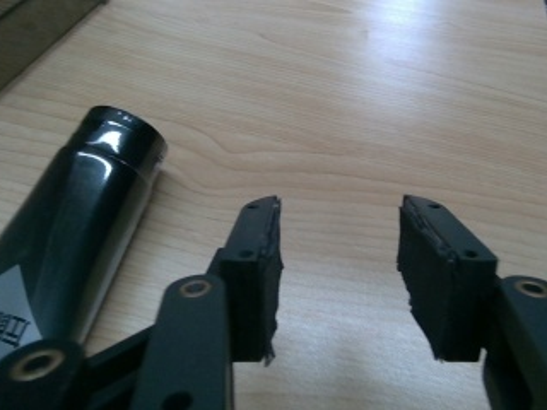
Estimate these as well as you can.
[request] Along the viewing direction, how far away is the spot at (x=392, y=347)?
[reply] 14.1 cm
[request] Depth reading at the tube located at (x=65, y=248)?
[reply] 14.2 cm
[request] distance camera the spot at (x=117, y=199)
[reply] 15.5 cm
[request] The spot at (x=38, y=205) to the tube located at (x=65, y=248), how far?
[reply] 2.2 cm
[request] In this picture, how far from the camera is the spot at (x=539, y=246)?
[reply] 16.2 cm
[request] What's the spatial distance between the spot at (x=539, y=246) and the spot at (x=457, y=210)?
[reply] 4.0 cm
